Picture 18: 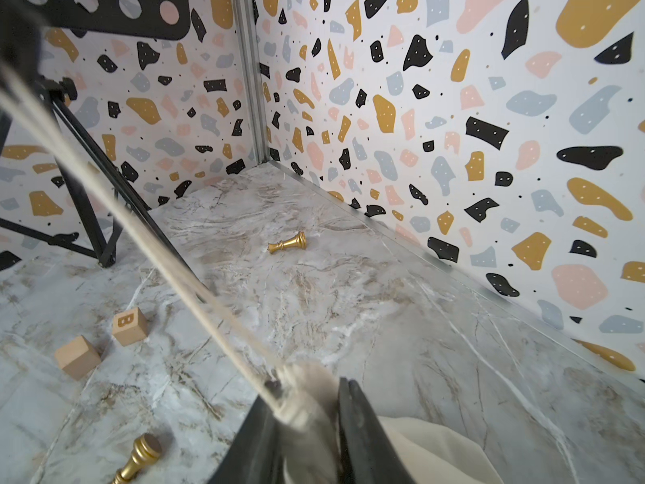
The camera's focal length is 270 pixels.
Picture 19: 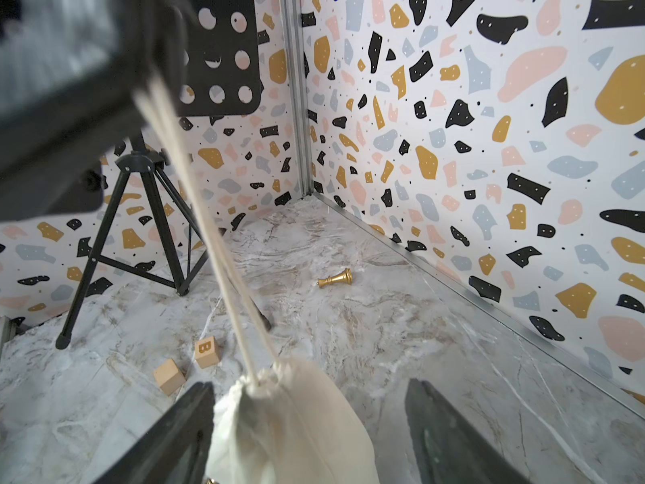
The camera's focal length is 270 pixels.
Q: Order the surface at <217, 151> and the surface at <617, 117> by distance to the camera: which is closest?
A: The surface at <617, 117>
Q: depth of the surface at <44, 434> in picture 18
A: Around 0.276 metres
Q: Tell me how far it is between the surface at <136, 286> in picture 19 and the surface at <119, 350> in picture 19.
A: Around 0.142 metres
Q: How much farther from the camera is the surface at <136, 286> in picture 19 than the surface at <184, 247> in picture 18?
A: 0.075 metres
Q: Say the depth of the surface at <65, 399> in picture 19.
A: Around 0.395 metres
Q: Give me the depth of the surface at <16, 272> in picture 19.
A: Around 0.497 metres
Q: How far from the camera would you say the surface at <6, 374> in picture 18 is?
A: Around 0.318 metres
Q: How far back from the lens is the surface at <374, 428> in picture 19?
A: Around 0.355 metres
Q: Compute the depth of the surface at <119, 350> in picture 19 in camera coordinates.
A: Around 0.451 metres
